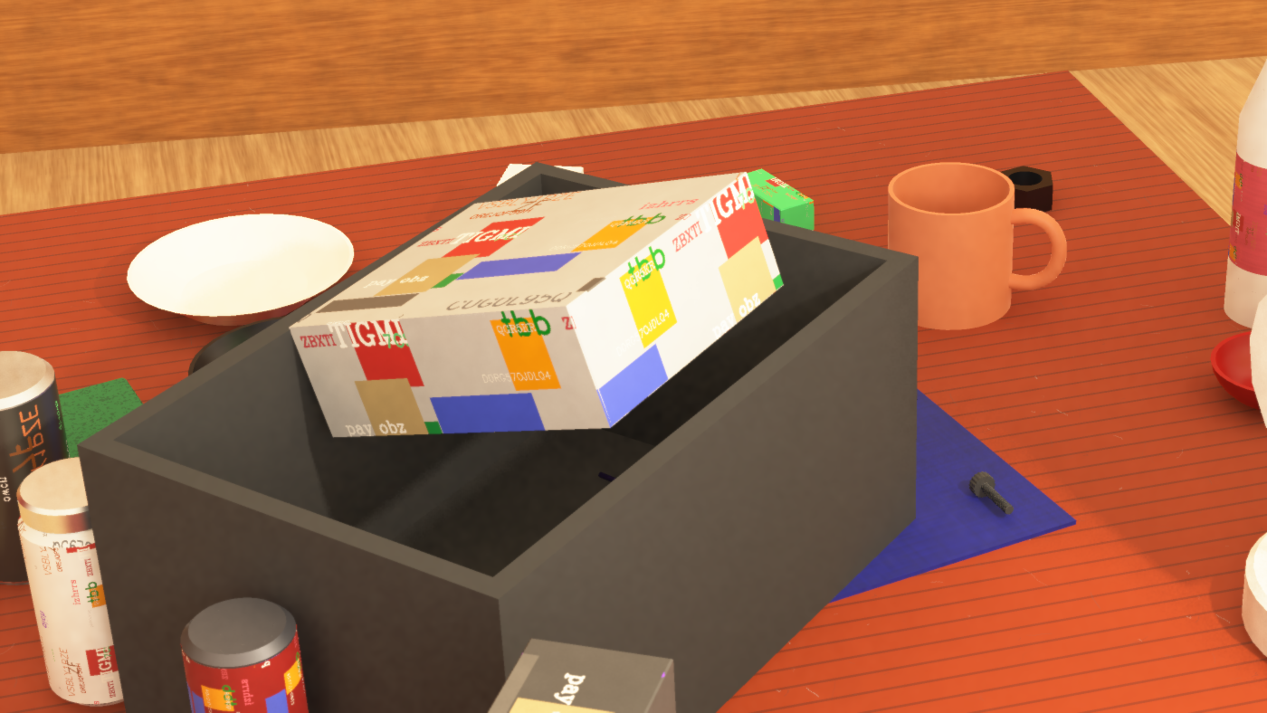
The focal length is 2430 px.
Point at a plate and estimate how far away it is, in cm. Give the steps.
Position in the image: (241, 267)
Opposite edges: (130, 288), (353, 251)
Apparent span = √((353 - 130)² + (288 - 251)²) = 226 px
True span ≈ 15.5 cm
Depth = focal length · true span / apparent span = 2430 · 15.5 / 226 = 166.7 cm
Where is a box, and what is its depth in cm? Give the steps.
Position in the image: (540, 310)
Opposite edges: (296, 344), (779, 287)
Apparent span = √((779 - 296)² + (344 - 287)²) = 486 px
True span ≈ 25.7 cm
Depth = focal length · true span / apparent span = 2430 · 25.7 / 486 = 128.5 cm
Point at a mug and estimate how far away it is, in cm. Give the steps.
Position in the image: (965, 242)
Opposite edges: (945, 162), (1004, 314)
Apparent span = √((1004 - 945)² + (314 - 162)²) = 163 px
True span ≈ 11.2 cm
Depth = focal length · true span / apparent span = 2430 · 11.2 / 163 = 167.0 cm
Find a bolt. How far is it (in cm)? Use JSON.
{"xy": [986, 488], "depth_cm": 141.9}
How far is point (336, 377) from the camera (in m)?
1.286
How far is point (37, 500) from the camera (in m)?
1.242
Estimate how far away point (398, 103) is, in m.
3.866
